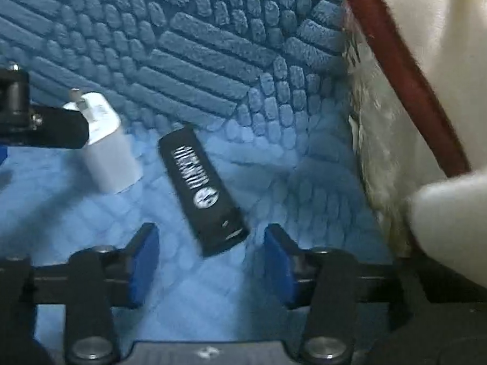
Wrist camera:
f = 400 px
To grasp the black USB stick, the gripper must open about 2.4 centimetres.
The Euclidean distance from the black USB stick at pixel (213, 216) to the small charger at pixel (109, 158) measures 6.4 centimetres.
